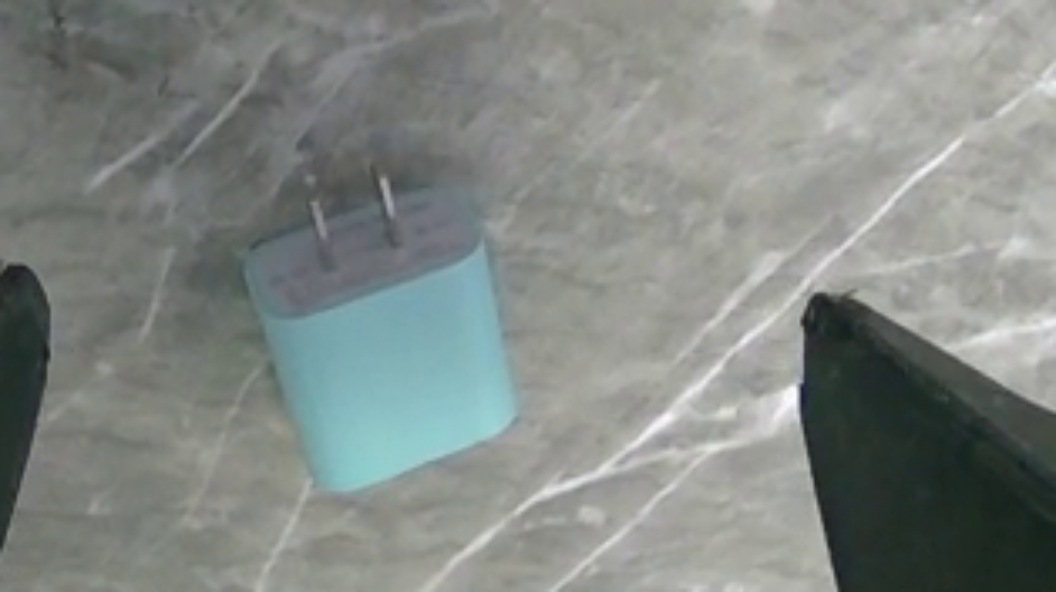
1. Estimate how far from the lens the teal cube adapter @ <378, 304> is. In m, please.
about 0.227m
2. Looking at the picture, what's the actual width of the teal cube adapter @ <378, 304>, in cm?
about 4.1cm
